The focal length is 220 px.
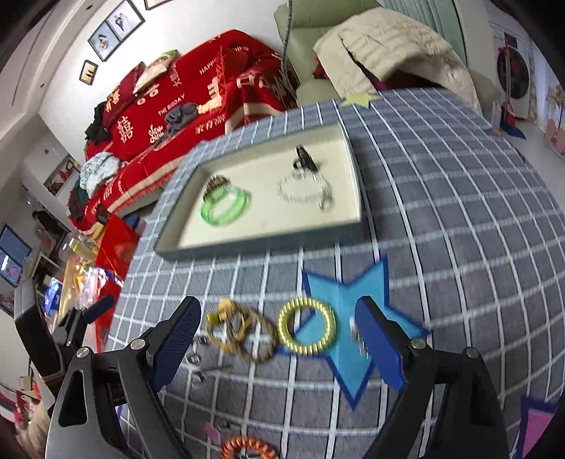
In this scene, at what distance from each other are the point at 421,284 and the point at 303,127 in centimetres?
36.8

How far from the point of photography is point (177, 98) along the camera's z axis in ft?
4.421

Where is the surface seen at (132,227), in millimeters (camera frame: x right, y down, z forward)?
(-480, -44, 609)

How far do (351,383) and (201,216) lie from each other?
30.0 cm

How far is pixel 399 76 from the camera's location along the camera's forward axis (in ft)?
1.528

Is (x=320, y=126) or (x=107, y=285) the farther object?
(x=107, y=285)

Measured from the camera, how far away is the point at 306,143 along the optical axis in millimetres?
342

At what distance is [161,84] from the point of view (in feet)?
4.176

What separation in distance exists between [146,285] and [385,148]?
44.0 cm

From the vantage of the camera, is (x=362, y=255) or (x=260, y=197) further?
(x=260, y=197)

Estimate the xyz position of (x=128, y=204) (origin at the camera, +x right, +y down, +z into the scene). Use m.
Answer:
(-1.238, -0.307, 1.496)

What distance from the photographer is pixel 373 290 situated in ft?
0.591

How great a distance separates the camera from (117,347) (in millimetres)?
261

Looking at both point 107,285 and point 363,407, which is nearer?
point 363,407

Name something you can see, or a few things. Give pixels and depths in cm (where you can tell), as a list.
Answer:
- green bangle (226, 208)
- grey tray (254, 244): 23.8 cm
- orange coil hair tie (247, 447)
- silver chain bracelet (305, 192)
- black hair clip (305, 161): 29.5 cm
- yellow coil ring (306, 326)

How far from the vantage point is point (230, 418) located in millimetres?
154

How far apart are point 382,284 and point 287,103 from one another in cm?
105.7

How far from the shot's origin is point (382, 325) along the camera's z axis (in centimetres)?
8.0
